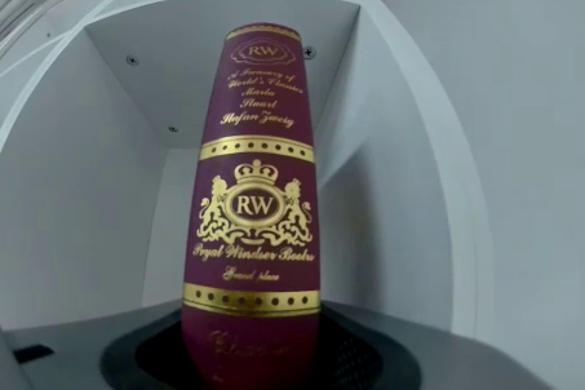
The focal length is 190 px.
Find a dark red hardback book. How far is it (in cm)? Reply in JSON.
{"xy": [252, 270], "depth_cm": 5.9}
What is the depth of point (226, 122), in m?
0.073
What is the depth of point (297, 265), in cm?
6.4
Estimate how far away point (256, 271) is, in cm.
5.9
